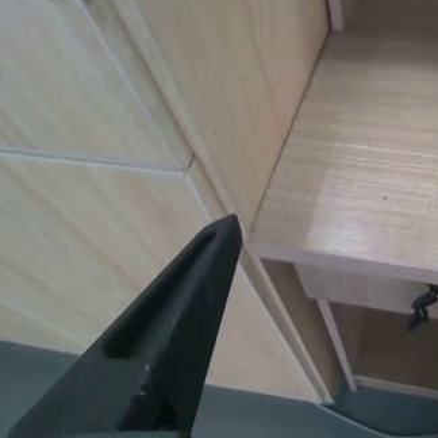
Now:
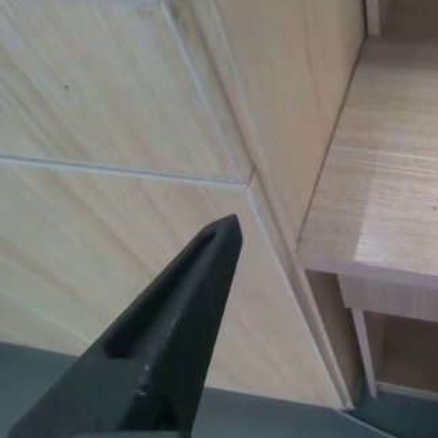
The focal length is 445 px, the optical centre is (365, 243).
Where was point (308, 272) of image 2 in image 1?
[265, 261]
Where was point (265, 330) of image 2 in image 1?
[231, 321]
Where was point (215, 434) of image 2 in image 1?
[197, 428]
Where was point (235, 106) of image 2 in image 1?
[165, 93]
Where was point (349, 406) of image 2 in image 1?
[328, 400]
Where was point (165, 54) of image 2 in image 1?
[85, 42]
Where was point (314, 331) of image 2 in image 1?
[279, 322]
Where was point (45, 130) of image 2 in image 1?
out of view
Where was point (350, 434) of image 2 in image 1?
[330, 428]
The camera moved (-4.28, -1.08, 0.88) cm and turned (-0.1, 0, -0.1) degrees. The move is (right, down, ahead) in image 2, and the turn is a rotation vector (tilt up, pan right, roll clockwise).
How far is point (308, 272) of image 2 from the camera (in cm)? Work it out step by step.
Match in image 1: (265, 261)
Lens distortion: small
With the camera's turn undone = (265, 261) rotated by (0.1, 0, 0.1) degrees = (265, 260)
Parallax in x = 265 - 308 = -43 px
Pixels from centre = 265 - 365 = -100 px
Depth = (focal length * move right - pixels from centre * move ahead) / parallax = (445 * (-4.28) - (-100) * 0.88) / (-43) = (-1904.6 - (-88)) / (-43) = -1816.6 / (-43) = 42.2 cm
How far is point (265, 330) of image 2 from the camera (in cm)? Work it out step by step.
Match in image 1: (231, 321)
Lens distortion: small
With the camera's turn undone = (231, 321) rotated by (0.1, 0, 0.1) degrees = (231, 320)
Parallax in x = 231 - 265 = -34 px
Pixels from centre = 231 - 365 = -134 px
Depth = (focal length * move right - pixels from centre * move ahead) / parallax = (445 * (-4.28) - (-134) * 0.88) / (-34) = (-1904.6 - (-117.92)) / (-34) = -1786.68 / (-34) = 52.5 cm
